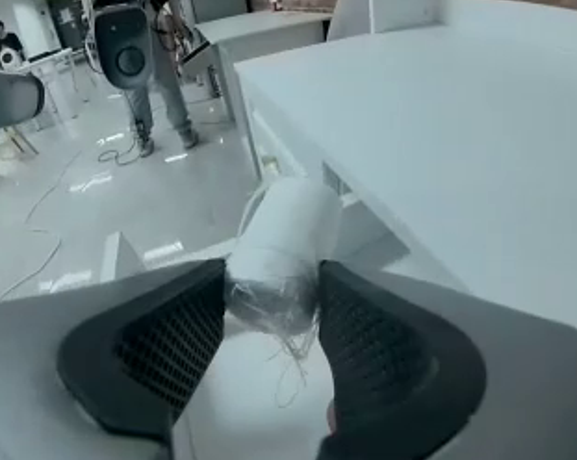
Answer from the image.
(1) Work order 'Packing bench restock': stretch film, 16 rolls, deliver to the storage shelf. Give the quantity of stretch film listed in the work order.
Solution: 16 rolls
(2) how far away is point x=282, y=160 from the camera in this shot
In centimeters, please.
Solution: approximately 42.4cm
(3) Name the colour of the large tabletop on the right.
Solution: The tabletop is white.
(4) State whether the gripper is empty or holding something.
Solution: Holding something
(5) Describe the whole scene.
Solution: A gripper with two dark, textured fingers holds a white cylindrical object with loose strands at its near end, beside a white table. In the background, a person stands on a shiny floor with cables running across it, and there are more tables and chairs in the room.
